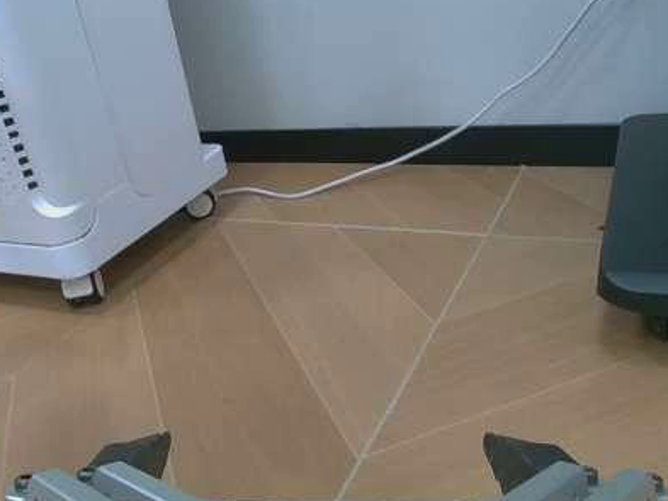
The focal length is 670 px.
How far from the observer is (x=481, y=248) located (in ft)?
2.623

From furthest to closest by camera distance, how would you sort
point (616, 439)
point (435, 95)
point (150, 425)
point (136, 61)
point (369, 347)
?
point (435, 95) > point (136, 61) > point (369, 347) > point (150, 425) > point (616, 439)

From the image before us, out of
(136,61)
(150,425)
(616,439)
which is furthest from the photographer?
(136,61)

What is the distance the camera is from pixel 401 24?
0.999 m

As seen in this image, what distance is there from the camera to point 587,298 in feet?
2.227

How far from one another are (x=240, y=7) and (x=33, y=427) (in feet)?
2.469

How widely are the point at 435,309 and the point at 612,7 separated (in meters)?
0.479

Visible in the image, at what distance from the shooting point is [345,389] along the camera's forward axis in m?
0.599

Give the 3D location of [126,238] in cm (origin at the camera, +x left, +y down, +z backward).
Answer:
(25.2, -1.4, -80.1)

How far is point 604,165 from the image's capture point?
957mm

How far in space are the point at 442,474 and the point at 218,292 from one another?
1.275ft

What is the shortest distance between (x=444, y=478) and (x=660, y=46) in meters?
0.662

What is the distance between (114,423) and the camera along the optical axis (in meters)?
0.593

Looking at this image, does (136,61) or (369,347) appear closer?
(369,347)

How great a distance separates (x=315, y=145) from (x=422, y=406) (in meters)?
0.662

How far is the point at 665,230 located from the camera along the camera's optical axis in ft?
1.961

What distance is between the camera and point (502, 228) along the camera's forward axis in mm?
843

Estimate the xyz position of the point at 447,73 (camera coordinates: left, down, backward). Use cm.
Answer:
(-16.5, -25.7, -100.3)

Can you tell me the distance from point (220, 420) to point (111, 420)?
0.107 m

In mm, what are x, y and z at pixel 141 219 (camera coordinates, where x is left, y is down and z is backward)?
(240, -38, -825)

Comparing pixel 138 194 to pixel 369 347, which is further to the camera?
pixel 138 194

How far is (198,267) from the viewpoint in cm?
86.2
